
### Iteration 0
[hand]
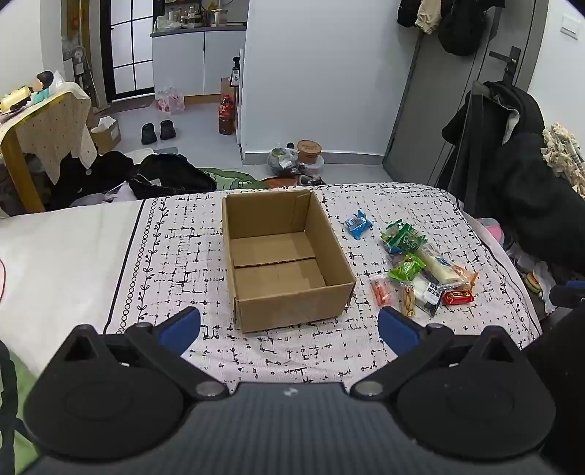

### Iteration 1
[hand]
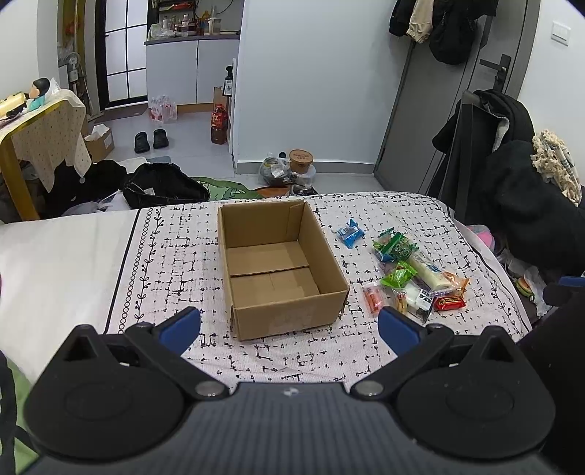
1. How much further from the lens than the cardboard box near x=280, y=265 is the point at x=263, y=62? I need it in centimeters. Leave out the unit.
67.3
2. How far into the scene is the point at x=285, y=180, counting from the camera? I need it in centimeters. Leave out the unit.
144.7
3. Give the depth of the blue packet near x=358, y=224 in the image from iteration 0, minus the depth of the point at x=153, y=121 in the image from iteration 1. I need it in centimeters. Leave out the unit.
-153.1
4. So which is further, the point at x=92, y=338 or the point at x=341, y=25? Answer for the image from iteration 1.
point at x=341, y=25
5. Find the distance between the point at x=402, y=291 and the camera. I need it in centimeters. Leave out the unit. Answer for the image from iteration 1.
43.3
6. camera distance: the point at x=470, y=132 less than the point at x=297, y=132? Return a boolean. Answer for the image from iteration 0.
true
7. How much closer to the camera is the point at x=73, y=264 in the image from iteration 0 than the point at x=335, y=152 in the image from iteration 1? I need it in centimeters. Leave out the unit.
122.1
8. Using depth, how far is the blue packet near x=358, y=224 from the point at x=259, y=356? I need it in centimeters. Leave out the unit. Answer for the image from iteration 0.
31.8
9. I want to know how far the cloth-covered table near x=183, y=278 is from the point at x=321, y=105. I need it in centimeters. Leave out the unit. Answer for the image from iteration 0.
132.7
